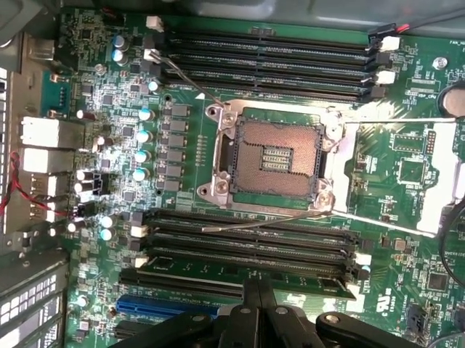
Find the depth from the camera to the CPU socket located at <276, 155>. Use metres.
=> Somewhere near 0.197 metres.
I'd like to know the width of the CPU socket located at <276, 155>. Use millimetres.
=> Maybe 58 millimetres.
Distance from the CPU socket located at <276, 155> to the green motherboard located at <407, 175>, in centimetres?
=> Looks like 9.0 centimetres.
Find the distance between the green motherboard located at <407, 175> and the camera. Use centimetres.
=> About 19.4 centimetres from the camera.
